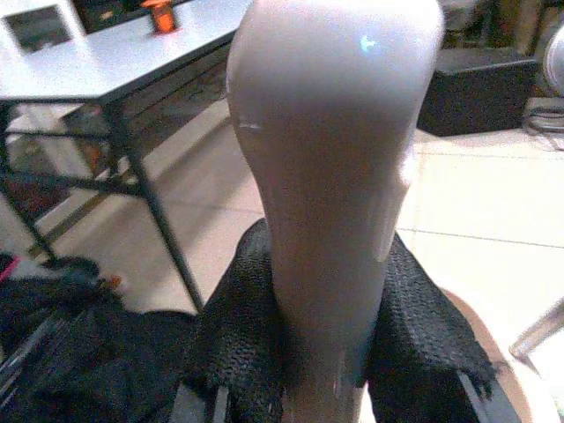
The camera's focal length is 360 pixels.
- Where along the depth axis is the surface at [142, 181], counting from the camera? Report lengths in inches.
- 27.2 in.
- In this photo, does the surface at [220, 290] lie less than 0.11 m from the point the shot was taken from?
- Yes.
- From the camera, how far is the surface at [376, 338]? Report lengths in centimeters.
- 6.6 cm.
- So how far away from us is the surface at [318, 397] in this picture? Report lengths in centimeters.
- 7.1 cm.
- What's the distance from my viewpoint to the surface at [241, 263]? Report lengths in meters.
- 0.070 m.
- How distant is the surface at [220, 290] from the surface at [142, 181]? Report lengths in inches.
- 26.8 in.
